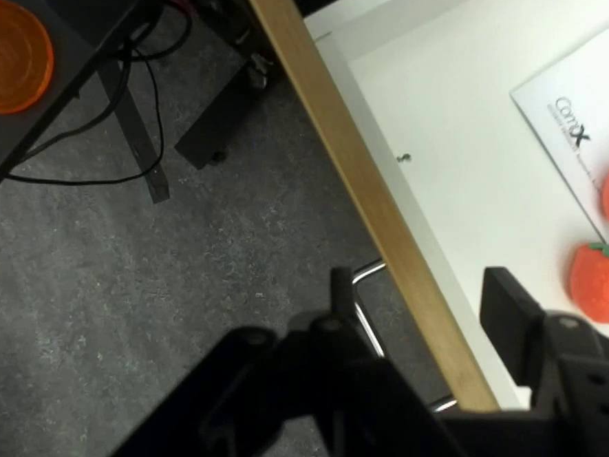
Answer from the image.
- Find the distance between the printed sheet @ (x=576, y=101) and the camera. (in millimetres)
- Around 334 millimetres
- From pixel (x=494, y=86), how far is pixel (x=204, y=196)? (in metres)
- Around 0.829 metres
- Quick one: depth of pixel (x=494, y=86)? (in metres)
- Around 0.339 metres
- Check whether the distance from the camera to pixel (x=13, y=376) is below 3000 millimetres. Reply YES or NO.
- YES
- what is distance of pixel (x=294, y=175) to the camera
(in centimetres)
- Around 107.3 centimetres
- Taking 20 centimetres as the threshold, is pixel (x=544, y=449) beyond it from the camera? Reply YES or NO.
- NO
